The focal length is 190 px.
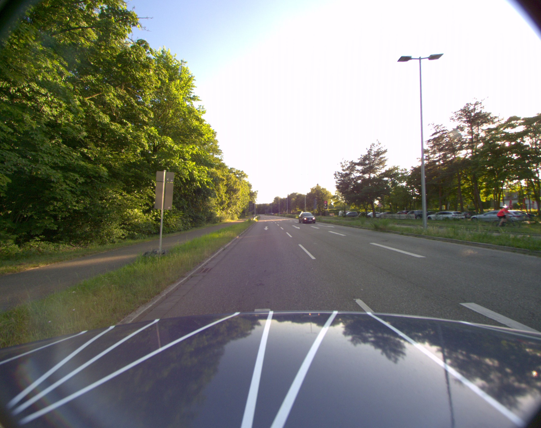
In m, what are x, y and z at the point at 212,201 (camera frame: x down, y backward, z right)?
(-1.92, -24.67, -7.67)

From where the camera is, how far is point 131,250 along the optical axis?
28.0 ft

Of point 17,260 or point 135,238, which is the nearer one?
point 17,260

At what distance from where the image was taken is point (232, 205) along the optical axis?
118 ft

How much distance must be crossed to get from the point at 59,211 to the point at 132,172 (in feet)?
12.4

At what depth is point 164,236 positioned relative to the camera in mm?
13238

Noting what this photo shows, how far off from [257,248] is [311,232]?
23.5 ft

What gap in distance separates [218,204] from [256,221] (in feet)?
33.2

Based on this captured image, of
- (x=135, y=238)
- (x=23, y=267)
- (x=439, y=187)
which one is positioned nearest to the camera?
(x=23, y=267)

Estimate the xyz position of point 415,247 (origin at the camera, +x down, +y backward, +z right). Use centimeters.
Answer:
(136, -825, 625)

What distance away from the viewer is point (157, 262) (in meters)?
5.86

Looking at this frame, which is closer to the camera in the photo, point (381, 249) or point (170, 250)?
point (381, 249)

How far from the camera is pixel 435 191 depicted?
4706cm

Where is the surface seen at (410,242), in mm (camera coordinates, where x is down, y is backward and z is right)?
(1295, -9337, 6842)

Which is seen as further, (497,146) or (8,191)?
(497,146)

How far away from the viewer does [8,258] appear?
19.4 feet

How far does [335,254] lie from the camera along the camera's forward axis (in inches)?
290

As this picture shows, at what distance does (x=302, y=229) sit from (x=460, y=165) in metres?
36.7

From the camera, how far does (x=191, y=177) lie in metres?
13.2

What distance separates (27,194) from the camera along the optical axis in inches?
273

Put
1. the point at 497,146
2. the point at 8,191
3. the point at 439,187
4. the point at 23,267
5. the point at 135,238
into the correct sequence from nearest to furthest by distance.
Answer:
1. the point at 23,267
2. the point at 8,191
3. the point at 135,238
4. the point at 497,146
5. the point at 439,187

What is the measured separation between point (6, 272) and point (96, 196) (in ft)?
13.3

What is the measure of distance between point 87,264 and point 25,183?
4.43 m
